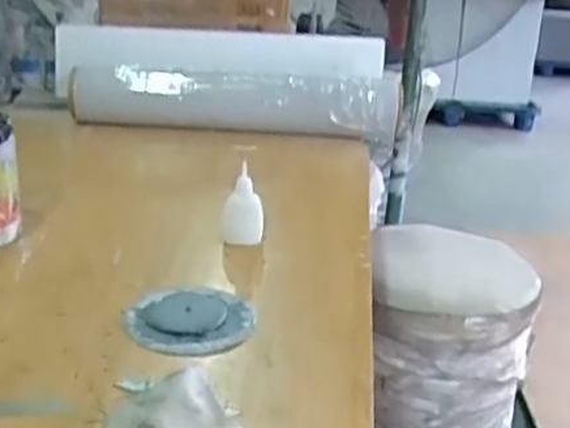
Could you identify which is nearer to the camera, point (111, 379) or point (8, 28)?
point (111, 379)

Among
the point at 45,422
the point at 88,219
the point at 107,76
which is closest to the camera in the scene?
the point at 45,422

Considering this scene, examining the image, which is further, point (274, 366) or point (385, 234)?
point (385, 234)

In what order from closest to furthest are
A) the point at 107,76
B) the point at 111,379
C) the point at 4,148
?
1. the point at 111,379
2. the point at 4,148
3. the point at 107,76

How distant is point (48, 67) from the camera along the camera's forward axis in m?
1.343

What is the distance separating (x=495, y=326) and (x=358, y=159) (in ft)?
0.995

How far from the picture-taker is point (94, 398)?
0.594m

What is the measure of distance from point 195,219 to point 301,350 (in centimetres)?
29.1

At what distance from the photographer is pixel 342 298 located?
2.496 ft

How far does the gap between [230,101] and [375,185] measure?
0.428 m

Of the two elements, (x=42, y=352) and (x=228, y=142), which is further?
(x=228, y=142)

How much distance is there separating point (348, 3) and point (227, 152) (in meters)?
1.211

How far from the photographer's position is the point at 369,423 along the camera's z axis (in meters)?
0.577

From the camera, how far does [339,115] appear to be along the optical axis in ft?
4.029

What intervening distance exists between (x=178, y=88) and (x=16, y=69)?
0.338 m

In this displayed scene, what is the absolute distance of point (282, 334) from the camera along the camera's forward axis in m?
0.699

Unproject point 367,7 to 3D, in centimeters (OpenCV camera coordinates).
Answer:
(23.2, -58.4, 223.2)

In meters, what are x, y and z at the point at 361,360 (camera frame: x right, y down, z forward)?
(0.063, 0.120, 0.646)

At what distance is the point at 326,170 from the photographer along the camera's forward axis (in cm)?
106.5

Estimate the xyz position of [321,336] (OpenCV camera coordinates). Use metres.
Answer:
(0.032, 0.108, 0.700)

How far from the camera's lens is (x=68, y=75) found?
4.181 ft

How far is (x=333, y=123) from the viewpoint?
4.000ft

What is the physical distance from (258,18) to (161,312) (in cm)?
78.5
